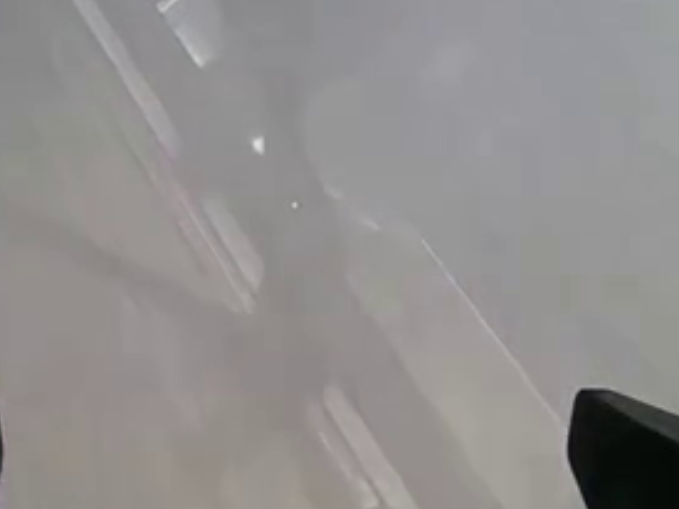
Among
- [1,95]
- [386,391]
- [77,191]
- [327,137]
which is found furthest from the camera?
[1,95]

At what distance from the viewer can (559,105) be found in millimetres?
348

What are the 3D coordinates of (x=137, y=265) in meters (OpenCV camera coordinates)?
(-0.100, 0.005, 0.385)

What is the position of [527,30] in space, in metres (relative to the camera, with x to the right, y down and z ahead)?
(0.078, -0.096, 0.362)

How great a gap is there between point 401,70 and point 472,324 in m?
0.122

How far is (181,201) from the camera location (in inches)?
15.25

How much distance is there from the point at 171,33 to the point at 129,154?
70 mm

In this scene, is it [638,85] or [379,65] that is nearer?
[638,85]

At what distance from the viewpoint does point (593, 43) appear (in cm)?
35.1

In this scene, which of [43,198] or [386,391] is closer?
[386,391]

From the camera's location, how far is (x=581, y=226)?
33.1 cm

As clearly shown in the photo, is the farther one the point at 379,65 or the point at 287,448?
the point at 379,65

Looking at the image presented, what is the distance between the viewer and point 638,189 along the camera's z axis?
1.079 ft

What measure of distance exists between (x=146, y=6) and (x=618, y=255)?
0.897 ft

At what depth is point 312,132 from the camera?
0.378 meters

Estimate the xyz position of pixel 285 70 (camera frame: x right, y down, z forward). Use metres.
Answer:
(-0.028, -0.089, 0.392)

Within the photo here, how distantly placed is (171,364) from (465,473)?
0.454 ft

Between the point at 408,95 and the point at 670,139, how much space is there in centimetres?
10.7

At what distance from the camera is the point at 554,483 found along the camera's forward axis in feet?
1.000

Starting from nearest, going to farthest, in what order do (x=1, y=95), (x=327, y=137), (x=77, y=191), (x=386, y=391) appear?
1. (x=386, y=391)
2. (x=327, y=137)
3. (x=77, y=191)
4. (x=1, y=95)

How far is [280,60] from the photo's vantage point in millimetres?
395

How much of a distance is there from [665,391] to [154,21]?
304 millimetres

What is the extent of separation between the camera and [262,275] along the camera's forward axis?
363 mm
